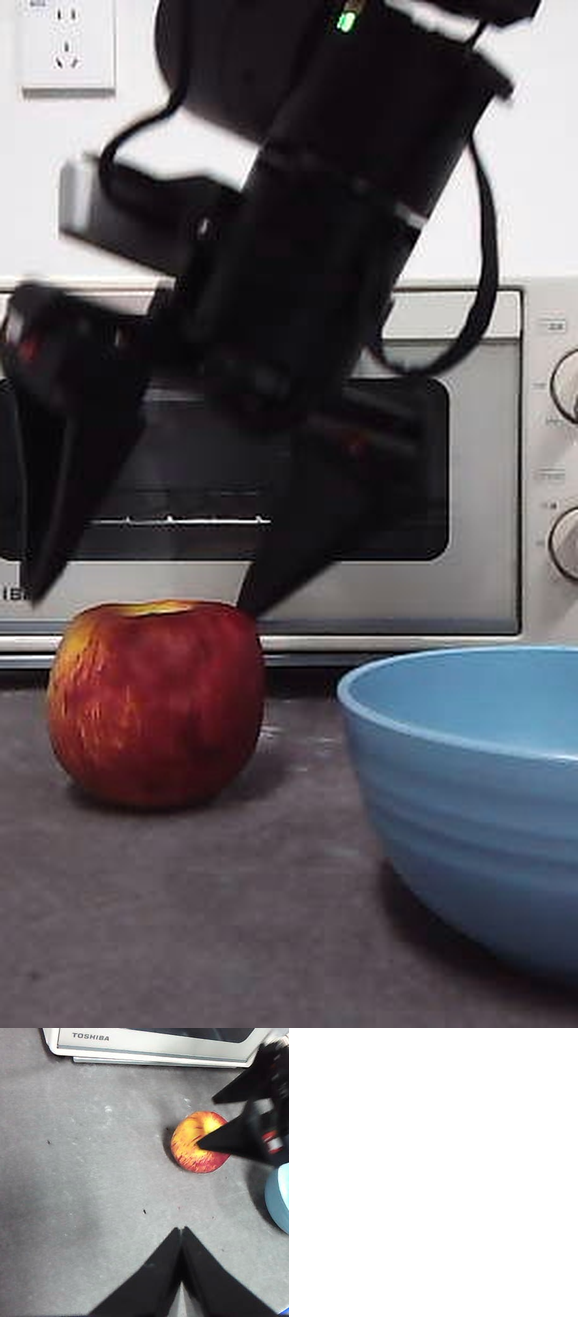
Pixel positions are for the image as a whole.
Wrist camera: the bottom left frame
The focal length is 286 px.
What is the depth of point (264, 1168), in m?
0.441
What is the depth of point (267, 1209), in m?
0.383
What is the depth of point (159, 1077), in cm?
43.0
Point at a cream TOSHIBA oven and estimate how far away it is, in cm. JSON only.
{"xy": [159, 1039], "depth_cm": 36.9}
